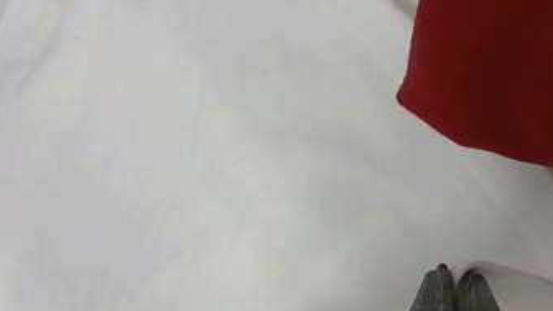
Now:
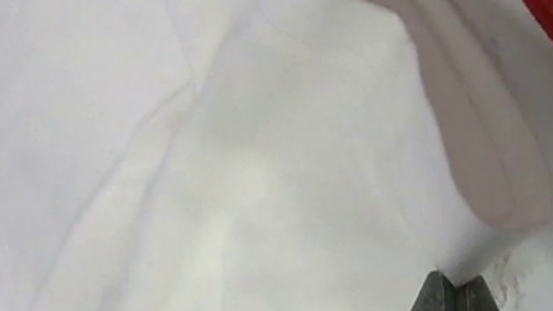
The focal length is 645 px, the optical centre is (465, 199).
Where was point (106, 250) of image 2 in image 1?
out of view
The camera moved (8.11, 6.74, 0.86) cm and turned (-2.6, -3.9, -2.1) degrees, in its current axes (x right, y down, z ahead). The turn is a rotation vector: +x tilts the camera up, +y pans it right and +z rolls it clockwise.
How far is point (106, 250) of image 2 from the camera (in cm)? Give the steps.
Same point in image 1: out of view, so can't triangulate
Estimated depth ≈ 26.9 cm
